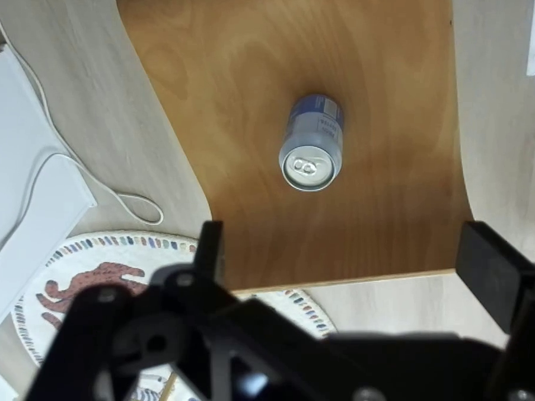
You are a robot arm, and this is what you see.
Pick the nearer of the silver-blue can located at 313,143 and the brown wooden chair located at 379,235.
It looks like the silver-blue can is nearer.
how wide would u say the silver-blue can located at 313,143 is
That'd be about 6.5 centimetres.
